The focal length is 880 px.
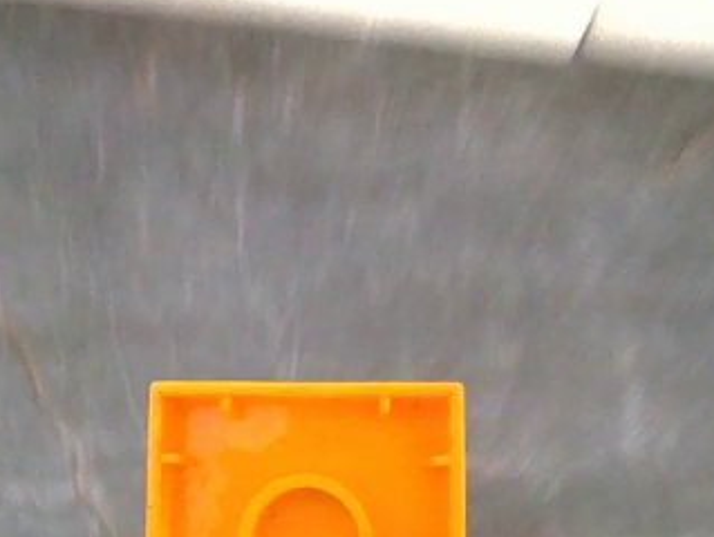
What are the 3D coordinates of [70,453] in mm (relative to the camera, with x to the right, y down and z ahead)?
(-50, 32, 148)

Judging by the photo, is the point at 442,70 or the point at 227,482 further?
the point at 442,70

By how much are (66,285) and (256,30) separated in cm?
6.1

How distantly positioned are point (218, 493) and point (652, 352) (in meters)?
0.092

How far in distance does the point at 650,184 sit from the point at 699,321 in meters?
0.026

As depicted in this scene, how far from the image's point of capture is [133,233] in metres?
0.160

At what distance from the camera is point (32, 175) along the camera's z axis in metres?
0.164

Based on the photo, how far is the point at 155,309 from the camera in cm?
15.5

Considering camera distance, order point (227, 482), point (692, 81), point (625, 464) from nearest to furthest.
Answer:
1. point (227, 482)
2. point (625, 464)
3. point (692, 81)

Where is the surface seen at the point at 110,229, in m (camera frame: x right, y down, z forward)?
(-0.045, -0.007, 0.160)

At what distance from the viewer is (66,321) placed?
6.11 inches

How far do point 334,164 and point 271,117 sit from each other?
0.015 m

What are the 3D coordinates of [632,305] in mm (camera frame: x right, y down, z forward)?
(47, 7, 153)

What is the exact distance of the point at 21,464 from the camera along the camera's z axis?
0.147 metres

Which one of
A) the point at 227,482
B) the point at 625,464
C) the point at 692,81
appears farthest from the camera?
the point at 692,81

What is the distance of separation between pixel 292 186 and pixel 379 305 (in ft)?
0.090

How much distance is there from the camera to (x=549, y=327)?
152mm

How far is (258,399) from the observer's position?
8.6cm

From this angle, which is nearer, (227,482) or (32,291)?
(227,482)

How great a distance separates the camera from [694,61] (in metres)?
0.166

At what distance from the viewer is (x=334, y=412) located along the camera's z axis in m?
0.086

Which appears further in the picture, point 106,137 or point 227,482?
point 106,137
